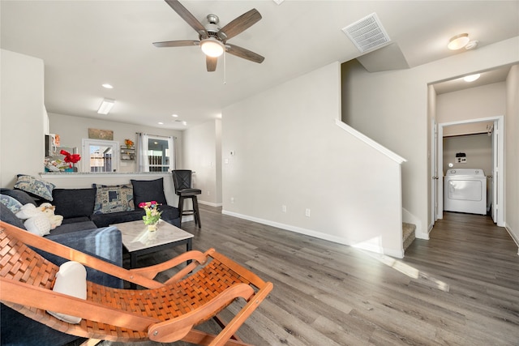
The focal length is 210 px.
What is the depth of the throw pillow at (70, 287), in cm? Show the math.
Opposite edges: (77, 262), (62, 321)
True span ≈ 28.0 cm
Apparent span = sqrt((77 - 62)^2 + (321 - 262)^2) = 61 px
Distance from the camera = focal length * true span / apparent span = 210 * 28.0 / 61 = 96.4 cm
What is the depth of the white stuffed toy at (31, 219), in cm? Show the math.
Opposite edges: (23, 205), (45, 235)
True span ≈ 30.5 cm
Apparent span = sqrt((45 - 23)^2 + (235 - 205)^2) = 37 px
Distance from the camera = focal length * true span / apparent span = 210 * 30.5 / 37 = 173.1 cm
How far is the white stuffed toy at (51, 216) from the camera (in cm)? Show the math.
Opposite edges: (43, 202), (59, 226)
True span ≈ 30.0 cm
Apparent span = sqrt((59 - 43)^2 + (226 - 202)^2) = 29 px
Distance from the camera = focal length * true span / apparent span = 210 * 30.0 / 29 = 217.2 cm
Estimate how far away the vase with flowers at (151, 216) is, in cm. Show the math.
Opposite edges: (147, 201), (155, 231)
True span ≈ 34.2 cm
Apparent span = sqrt((155 - 147)^2 + (231 - 201)^2) = 31 px
Distance from the camera = focal length * true span / apparent span = 210 * 34.2 / 31 = 231.7 cm
